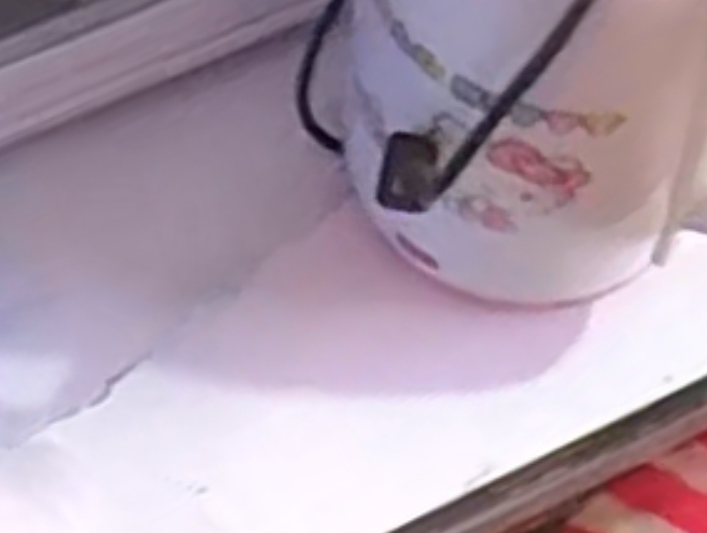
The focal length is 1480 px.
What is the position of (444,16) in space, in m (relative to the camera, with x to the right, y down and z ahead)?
(0.029, -0.079, 0.478)

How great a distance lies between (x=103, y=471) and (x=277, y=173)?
0.15 metres

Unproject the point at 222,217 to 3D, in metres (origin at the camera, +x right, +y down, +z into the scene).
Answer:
(-0.056, -0.020, 0.643)

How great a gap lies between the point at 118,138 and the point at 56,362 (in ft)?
0.33

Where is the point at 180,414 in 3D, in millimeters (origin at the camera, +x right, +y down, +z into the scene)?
(-73, 63, 628)

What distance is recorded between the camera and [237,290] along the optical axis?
2.098 ft

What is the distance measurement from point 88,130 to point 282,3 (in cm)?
10.0

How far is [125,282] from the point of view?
641 mm

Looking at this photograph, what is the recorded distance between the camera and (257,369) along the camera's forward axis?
0.63 meters

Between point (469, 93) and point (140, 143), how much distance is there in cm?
20.7

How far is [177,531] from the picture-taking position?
0.61 metres

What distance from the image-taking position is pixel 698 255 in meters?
0.64

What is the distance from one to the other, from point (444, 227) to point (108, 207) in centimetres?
15.8

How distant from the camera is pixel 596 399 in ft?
2.06

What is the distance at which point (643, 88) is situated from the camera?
1.538ft

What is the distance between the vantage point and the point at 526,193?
52.8 centimetres

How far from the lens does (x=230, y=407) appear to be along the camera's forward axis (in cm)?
62.7
